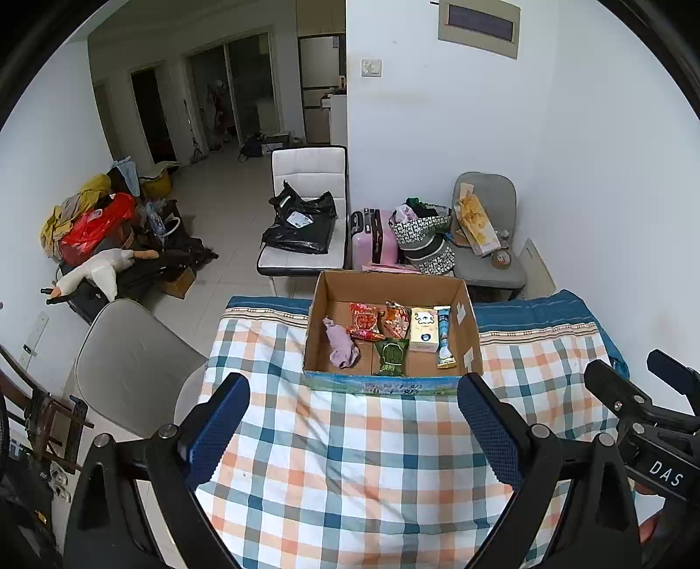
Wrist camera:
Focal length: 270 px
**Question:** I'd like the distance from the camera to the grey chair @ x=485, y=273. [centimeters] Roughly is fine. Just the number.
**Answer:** 118

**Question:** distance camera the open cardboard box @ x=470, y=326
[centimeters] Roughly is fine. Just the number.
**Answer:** 53

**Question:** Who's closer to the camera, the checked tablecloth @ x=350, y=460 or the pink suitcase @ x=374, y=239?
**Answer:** checked tablecloth

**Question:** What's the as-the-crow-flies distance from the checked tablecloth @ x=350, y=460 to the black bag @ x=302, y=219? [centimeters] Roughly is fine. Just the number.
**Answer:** 114

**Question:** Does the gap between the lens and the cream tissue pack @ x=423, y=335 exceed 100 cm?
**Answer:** No.

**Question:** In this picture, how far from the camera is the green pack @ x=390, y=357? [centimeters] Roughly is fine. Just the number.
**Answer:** 53

